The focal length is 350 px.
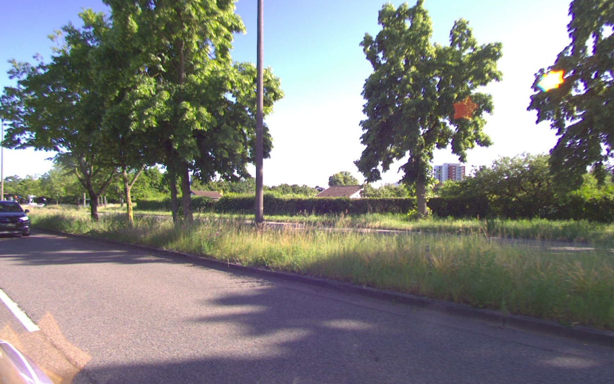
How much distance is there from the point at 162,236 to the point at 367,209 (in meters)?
23.4

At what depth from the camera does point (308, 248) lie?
25.1 feet

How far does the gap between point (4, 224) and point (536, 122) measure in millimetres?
26045

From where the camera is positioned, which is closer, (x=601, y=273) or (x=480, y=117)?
(x=601, y=273)

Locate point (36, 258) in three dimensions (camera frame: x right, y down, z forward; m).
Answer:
(-7.65, 1.84, 9.76)

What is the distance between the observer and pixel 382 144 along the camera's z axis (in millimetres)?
23469

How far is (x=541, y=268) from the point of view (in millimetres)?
5393

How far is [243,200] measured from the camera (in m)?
43.8

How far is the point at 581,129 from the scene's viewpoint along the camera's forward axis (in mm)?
15786

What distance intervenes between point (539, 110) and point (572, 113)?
3.51 m

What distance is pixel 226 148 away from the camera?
11.8 metres

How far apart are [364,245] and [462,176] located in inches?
943

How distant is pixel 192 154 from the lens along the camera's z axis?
11.1 meters

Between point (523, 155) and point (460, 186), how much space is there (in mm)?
6153

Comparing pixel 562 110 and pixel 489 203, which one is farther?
pixel 489 203

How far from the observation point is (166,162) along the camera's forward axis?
40.9 ft

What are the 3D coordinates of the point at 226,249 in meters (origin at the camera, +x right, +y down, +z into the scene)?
(-2.05, 1.41, 8.82)

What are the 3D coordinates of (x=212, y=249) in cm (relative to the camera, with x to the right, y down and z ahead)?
(-240, 142, 884)

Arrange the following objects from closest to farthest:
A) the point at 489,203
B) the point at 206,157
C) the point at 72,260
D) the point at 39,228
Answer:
1. the point at 72,260
2. the point at 206,157
3. the point at 39,228
4. the point at 489,203

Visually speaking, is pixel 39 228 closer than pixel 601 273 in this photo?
No

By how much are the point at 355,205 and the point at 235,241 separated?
24708mm

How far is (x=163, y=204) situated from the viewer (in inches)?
2265

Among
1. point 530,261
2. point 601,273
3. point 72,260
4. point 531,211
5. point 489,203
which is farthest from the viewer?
point 489,203
